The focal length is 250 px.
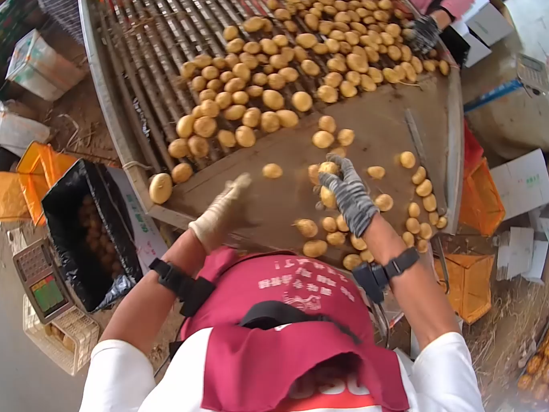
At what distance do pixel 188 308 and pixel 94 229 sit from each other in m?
0.603

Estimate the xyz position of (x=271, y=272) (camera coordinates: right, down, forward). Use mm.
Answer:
(-5, 95, 346)

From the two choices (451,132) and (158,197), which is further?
(451,132)

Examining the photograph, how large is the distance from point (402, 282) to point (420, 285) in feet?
0.097

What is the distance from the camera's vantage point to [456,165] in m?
0.550

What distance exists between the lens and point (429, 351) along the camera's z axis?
242 mm

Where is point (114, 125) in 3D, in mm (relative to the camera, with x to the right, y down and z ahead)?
(-341, -175, 425)

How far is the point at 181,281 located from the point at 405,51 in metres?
0.789

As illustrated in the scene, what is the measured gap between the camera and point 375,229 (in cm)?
35.4

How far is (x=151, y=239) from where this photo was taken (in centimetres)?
74.3

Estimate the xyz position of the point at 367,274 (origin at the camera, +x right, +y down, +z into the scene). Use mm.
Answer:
(143, 104, 348)

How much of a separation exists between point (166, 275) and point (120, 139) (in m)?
0.311

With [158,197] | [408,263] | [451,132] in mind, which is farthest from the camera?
[451,132]

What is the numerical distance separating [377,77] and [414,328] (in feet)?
1.862

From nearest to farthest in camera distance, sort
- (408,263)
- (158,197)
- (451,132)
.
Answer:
(408,263), (158,197), (451,132)

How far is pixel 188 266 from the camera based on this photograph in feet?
1.163

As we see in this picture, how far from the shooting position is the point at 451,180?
56.7 centimetres

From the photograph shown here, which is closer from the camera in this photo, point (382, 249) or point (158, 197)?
point (382, 249)

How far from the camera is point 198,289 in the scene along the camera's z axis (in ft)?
1.136

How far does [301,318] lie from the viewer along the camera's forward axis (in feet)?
0.895

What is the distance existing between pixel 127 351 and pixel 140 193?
0.310 m

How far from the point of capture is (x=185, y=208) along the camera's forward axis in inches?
19.33

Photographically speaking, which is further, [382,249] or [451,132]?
[451,132]
